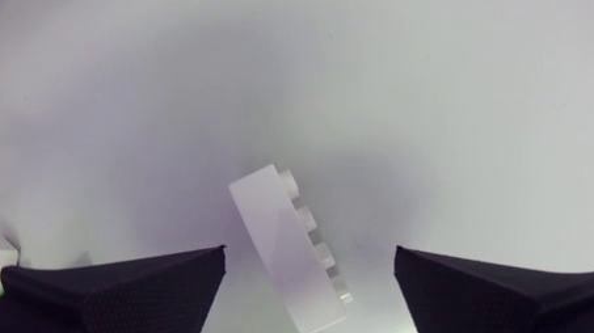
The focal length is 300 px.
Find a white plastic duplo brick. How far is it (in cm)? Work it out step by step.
Position in the image: (279, 224)
Endpoints: (253, 171), (330, 325)
Size in the image = sqrt((330 - 253)**2 + (325 - 171)**2) = 172 px
Real size ~ 6.3 cm
Distance = focal length * real size / size in the image = 300 * 6.3 / 172 = 11.0 cm
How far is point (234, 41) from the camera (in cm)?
15.5
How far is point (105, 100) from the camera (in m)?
0.15
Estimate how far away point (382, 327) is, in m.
0.13
